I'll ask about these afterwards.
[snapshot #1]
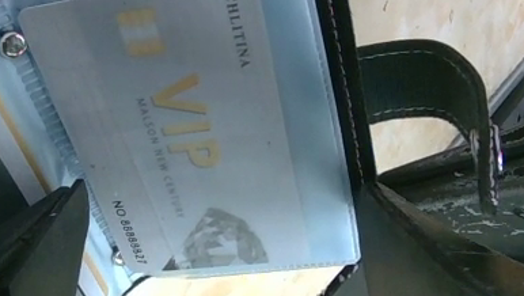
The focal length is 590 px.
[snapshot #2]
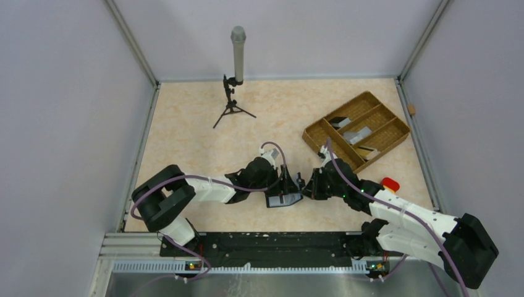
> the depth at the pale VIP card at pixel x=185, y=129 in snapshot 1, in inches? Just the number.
5.5
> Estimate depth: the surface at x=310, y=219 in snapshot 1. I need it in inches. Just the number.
6.0
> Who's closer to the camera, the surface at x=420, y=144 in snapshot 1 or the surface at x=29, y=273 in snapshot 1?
surface at x=29, y=273 in snapshot 1
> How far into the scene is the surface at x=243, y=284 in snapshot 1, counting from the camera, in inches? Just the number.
9.3
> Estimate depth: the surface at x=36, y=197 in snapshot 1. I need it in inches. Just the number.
5.6
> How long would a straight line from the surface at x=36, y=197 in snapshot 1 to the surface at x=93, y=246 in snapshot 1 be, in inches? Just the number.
1.0
